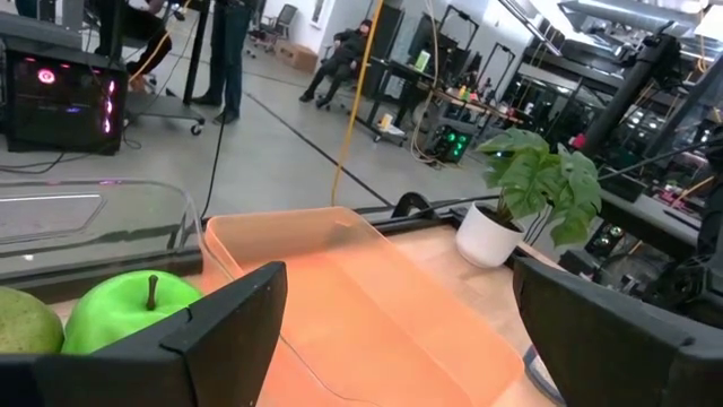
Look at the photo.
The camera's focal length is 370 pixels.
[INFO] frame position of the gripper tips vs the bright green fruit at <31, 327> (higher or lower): higher
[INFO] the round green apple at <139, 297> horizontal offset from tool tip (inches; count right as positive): -5.7
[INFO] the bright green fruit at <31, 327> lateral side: left
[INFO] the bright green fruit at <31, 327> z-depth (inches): 7.3
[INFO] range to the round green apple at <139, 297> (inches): 8.5
